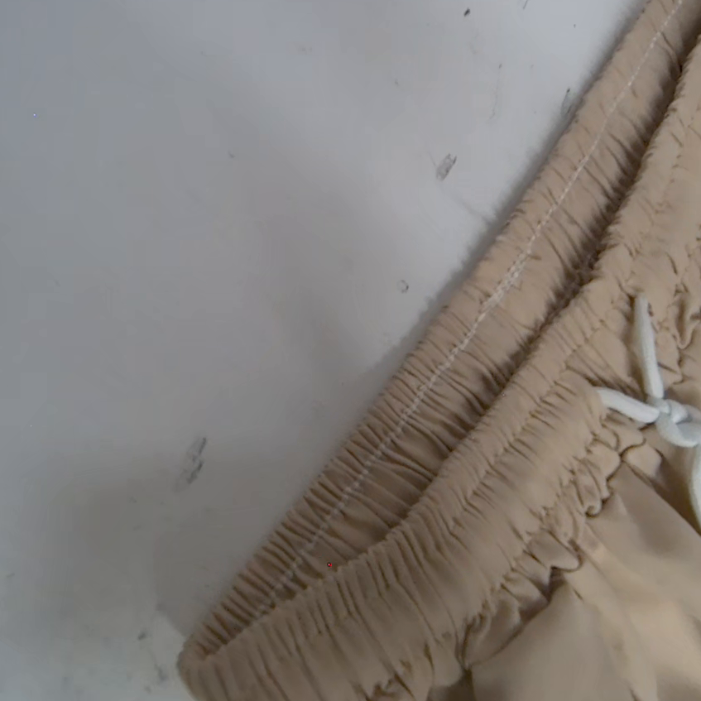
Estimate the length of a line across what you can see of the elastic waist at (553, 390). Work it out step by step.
Physical size ≈ 6.7 cm
Edge pixels: (444, 311), (629, 445)
Apparent size = √((629 − 444)² + (445 − 311)²) = 228 px
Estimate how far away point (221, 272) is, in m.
0.137
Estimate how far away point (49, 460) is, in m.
0.120
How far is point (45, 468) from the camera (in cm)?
11.9
